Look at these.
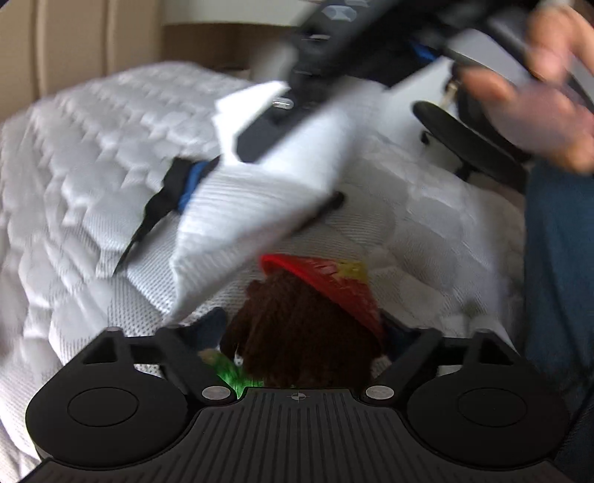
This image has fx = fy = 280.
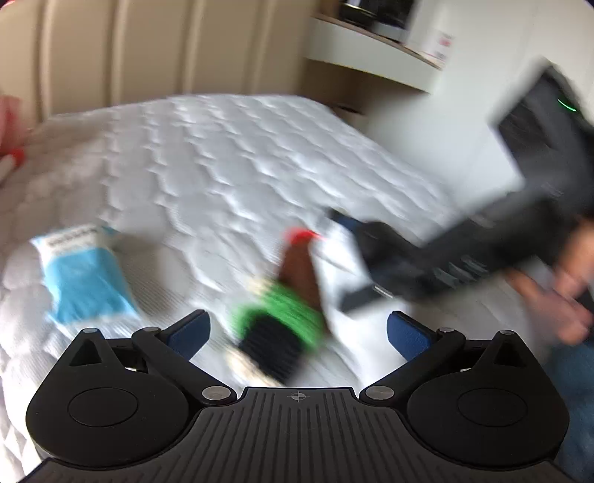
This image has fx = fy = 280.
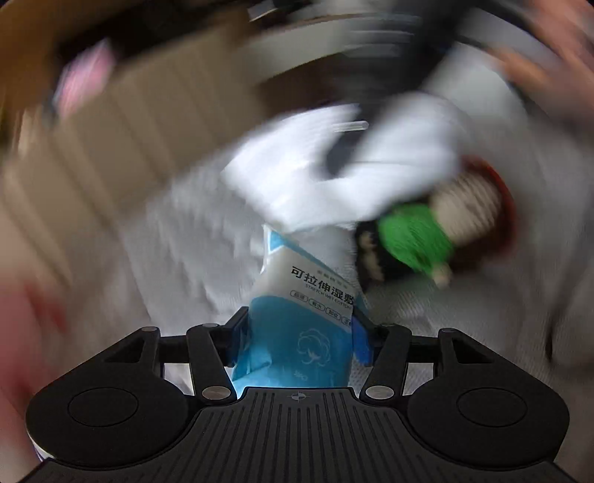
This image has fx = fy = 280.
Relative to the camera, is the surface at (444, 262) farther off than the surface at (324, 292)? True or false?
True
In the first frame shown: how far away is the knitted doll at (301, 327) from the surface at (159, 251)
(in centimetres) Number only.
11.5
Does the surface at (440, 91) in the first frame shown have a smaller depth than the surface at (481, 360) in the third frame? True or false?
False
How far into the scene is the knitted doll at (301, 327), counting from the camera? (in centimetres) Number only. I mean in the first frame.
11.5
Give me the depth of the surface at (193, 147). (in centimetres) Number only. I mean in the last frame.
66.0
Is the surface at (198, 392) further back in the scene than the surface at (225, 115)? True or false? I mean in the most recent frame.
False
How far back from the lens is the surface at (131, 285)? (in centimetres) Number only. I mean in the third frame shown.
35.1
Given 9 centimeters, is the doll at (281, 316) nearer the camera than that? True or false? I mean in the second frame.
False
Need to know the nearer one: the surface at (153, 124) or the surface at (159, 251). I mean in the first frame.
surface at (159, 251)
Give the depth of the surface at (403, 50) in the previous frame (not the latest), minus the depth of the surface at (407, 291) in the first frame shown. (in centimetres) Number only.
72.1
